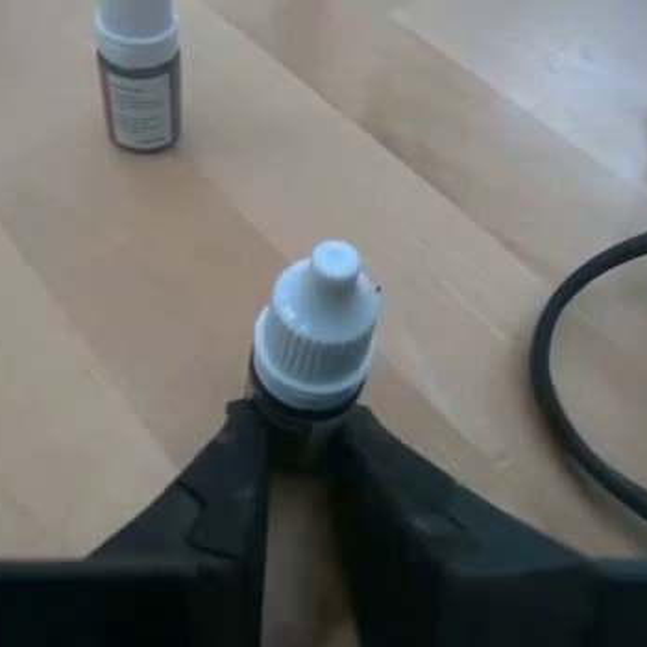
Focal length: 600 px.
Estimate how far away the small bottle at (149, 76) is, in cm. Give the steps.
Actual span: about 1.7 cm
Endpoints: (100, 76), (180, 76)
Apparent span = 180 - 100 = 80 px
Distance from the camera = focal length * actual span / apparent span = 600 * 1.7 / 80 = 12.8 cm
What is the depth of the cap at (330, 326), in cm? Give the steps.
Actual span: about 1.6 cm
Endpoints: (261, 315), (372, 333)
Apparent span = sqrt((372 - 261)^2 + (333 - 315)^2) = 112 px
Distance from the camera = focal length * actual span / apparent span = 600 * 1.6 / 112 = 8.6 cm
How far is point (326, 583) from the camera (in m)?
0.095
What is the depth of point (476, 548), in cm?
5.9
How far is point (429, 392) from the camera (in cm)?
11.4
